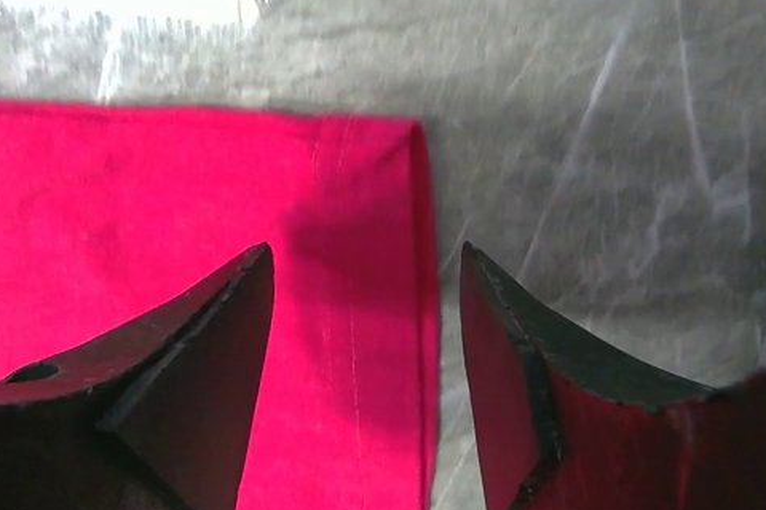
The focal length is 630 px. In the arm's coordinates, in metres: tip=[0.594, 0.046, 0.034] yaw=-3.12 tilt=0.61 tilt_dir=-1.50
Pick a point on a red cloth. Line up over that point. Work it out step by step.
Red cloth: at (27, 227)
Where the gripper would land: (367, 242)
Error right in the picture ≈ -0.090 m
Error up in the picture ≈ 0.003 m
Picture right, in the arm's axes = (cos(yaw), sin(yaw)) = (cos(-3.12), sin(-3.12)) = (-1.000, -0.022)
Picture up, in the arm's axes = (-sin(yaw), cos(yaw)) = (0.022, -1.000)
Move = error right * picture right + error up * picture up = -0.090 * (-1.000, -0.022) + 0.003 * (0.022, -1.000) = (0.090, -0.001) m
Target = tip + move = (0.594, 0.046) + (0.090, -0.001) = (0.684, 0.045) m
Distance to move = sqrt(0.090^2 + (-0.001)^2) = 0.090 m
Lined up to begin with (within 0.02 m)? 0.090 >= 0.02, so no
